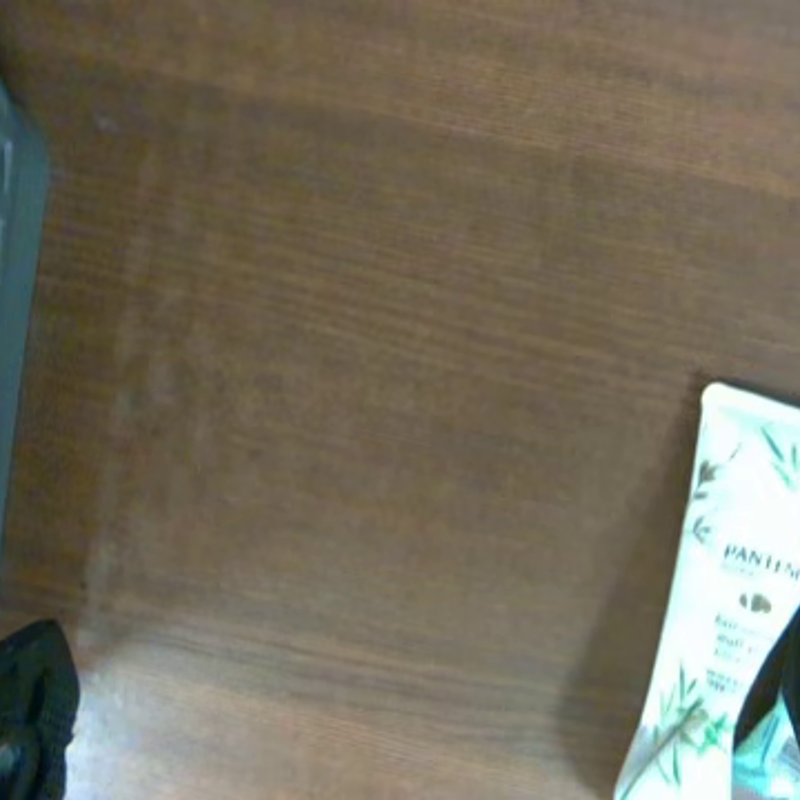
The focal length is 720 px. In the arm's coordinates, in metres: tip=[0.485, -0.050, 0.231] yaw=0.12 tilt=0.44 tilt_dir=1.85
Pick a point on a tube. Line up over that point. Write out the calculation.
Tube: at (785, 463)
Where the gripper would land: (472, 461)
Gap right in the picture ~ 0.130 m
Gap up in the picture ~ 0.004 m
Picture right, in the arm's axes = (cos(yaw), sin(yaw)) = (cos(0.12), sin(0.12)) = (0.993, 0.120)
Picture up, in the arm's axes = (-sin(yaw), cos(yaw)) = (-0.120, 0.993)
Move = gap right * picture right + gap up * picture up = 0.130 * (0.993, 0.120) + 0.004 * (-0.120, 0.993) = (0.129, 0.020) m
Target = tip + move = (0.485, -0.050) + (0.129, 0.020) = (0.614, -0.030) m
Distance to move = sqrt(0.129**2 + 0.020**2) = 0.131 m
Lined up before the move (within 0.02 m)? 0.131 >= 0.02, so no
